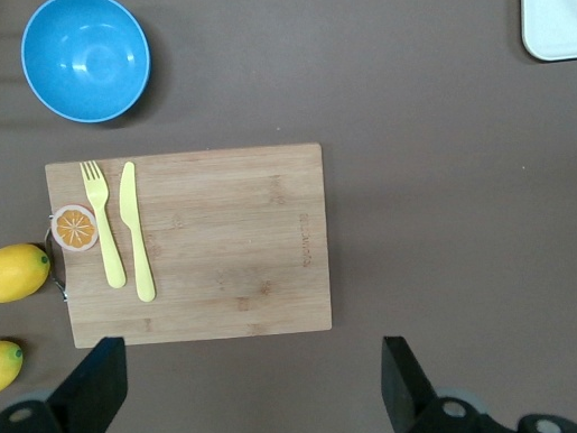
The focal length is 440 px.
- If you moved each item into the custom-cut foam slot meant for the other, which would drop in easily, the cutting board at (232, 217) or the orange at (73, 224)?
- the orange
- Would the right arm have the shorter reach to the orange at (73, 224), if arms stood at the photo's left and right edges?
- no
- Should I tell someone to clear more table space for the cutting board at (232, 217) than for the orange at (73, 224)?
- yes
